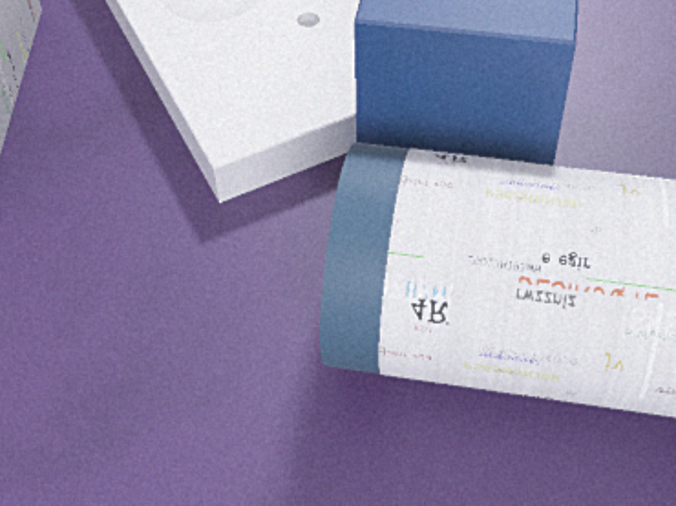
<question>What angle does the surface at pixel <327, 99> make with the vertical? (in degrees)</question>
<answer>90</answer>
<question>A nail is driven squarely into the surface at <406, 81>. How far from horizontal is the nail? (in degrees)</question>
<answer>0</answer>
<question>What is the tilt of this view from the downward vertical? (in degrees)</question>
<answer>37</answer>
